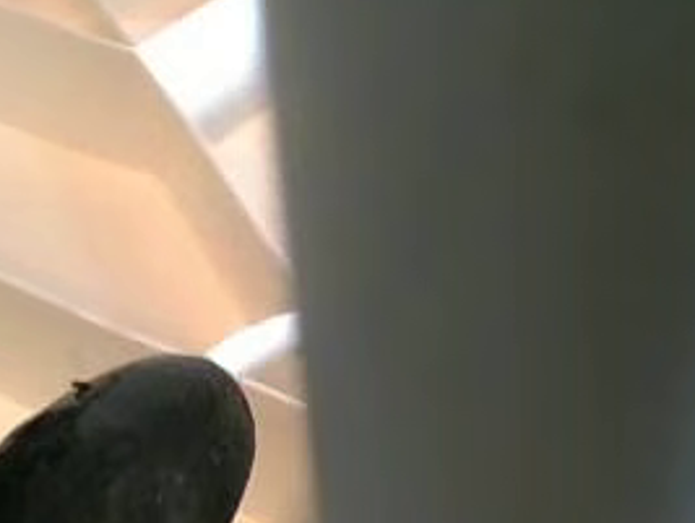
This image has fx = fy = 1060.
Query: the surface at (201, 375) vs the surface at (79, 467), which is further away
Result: surface at (201, 375)
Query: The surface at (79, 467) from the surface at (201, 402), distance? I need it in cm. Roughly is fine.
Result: 2
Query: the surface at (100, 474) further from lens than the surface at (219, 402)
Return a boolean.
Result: false
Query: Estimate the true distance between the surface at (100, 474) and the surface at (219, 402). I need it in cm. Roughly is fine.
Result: 2
